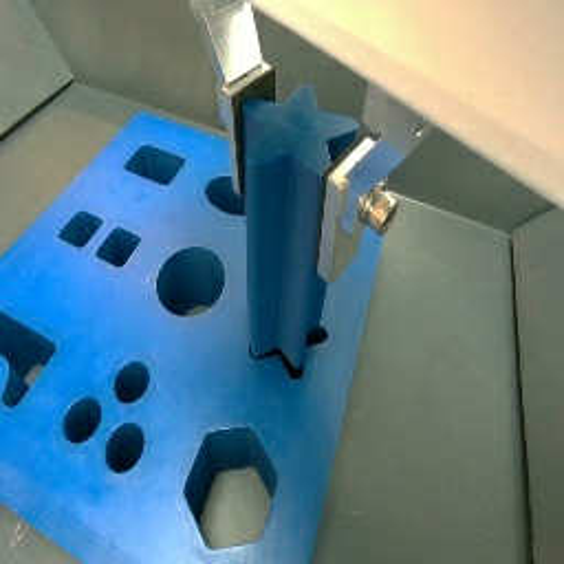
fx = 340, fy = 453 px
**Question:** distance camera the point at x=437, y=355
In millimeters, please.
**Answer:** 254 mm.

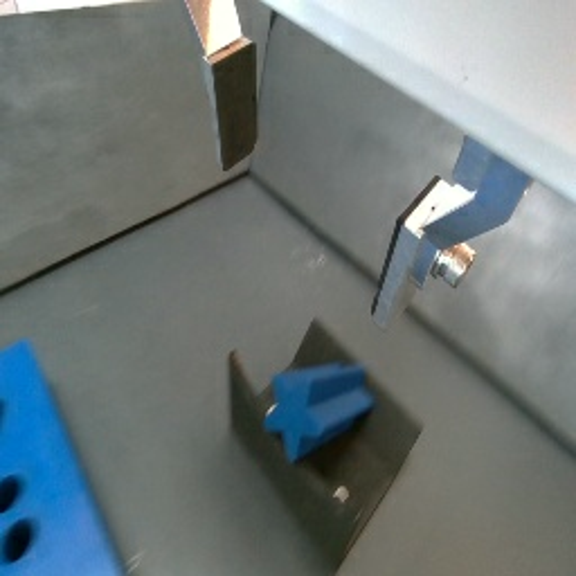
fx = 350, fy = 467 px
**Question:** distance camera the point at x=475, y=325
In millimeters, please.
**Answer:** 371 mm.

